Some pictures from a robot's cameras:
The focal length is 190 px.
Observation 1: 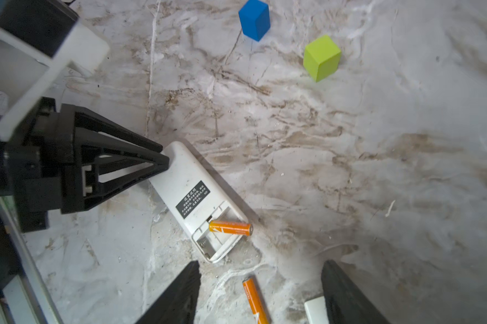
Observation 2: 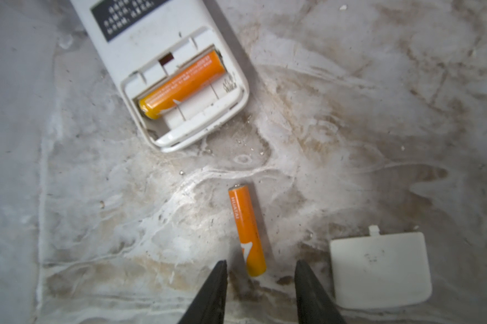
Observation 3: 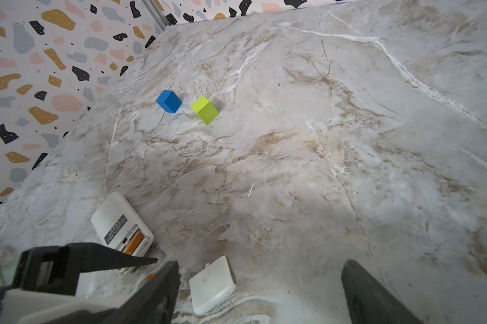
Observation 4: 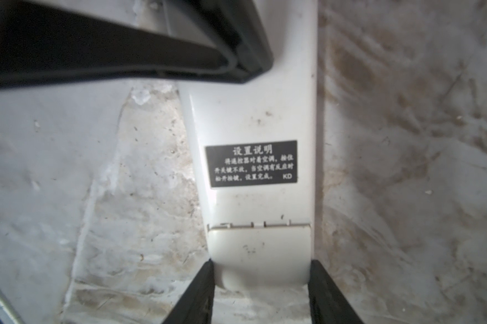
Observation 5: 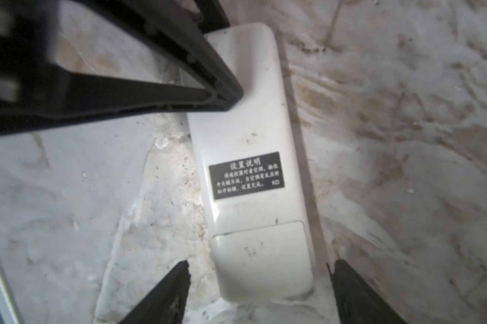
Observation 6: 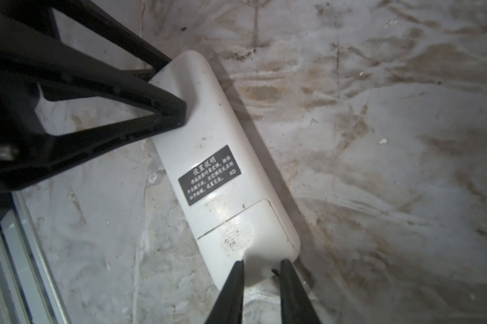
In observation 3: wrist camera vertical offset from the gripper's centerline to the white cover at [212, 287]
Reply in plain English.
About 0.106 m down.
